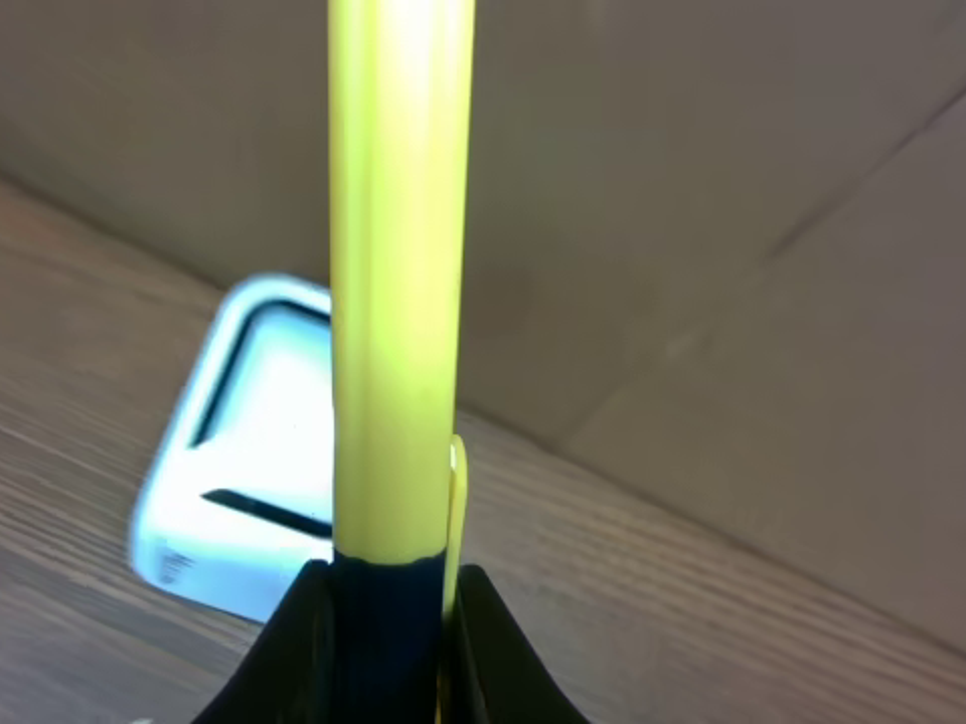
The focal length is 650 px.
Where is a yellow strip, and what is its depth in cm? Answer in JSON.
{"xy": [397, 39], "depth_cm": 5.8}
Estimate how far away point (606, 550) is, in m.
0.347
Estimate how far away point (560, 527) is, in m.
0.346
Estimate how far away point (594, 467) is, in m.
0.369
